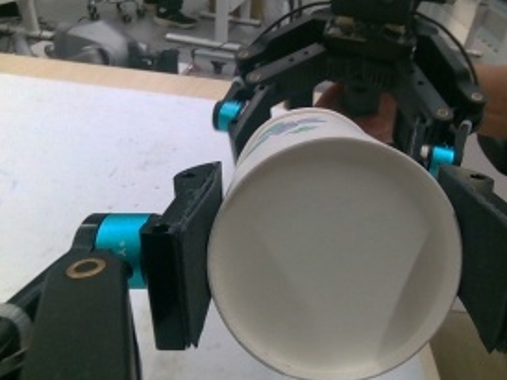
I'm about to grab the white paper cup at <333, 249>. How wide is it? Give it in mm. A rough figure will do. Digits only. 54
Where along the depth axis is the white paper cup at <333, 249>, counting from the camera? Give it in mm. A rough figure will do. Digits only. 88
